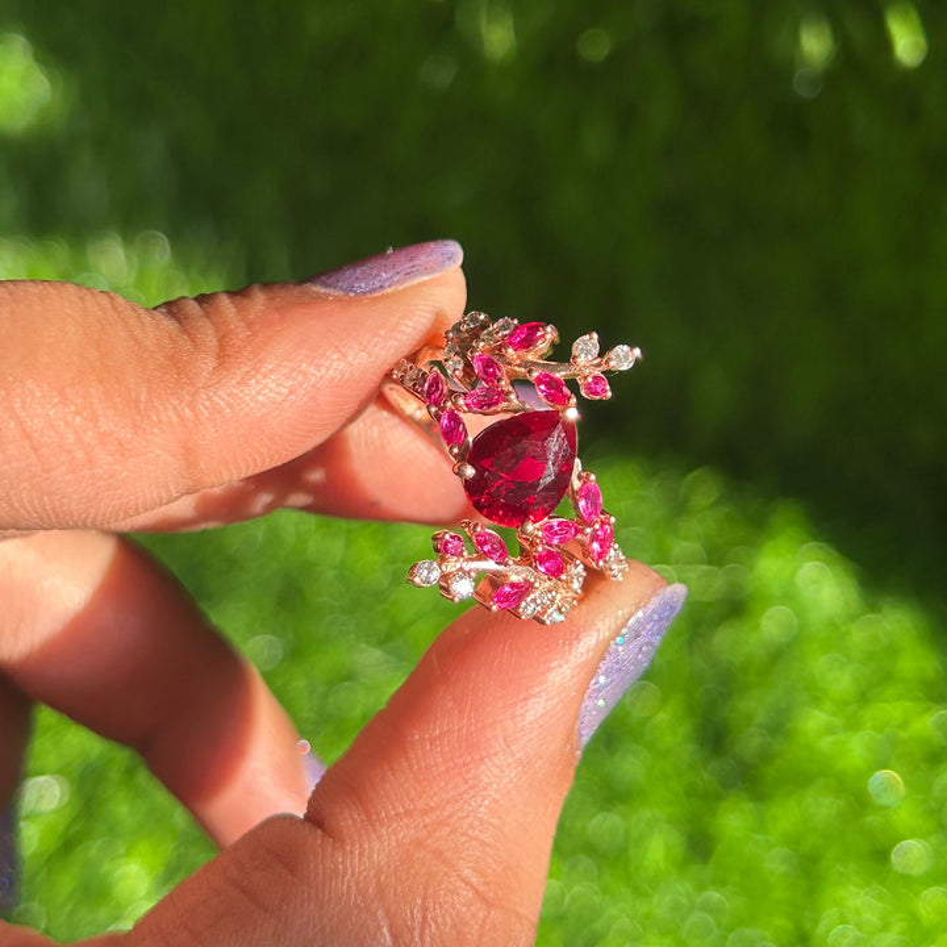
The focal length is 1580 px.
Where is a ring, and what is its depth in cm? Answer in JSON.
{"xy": [514, 462], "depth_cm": 12.6}
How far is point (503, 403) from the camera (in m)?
0.129
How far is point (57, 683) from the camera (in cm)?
15.1
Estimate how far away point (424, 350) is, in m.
0.133
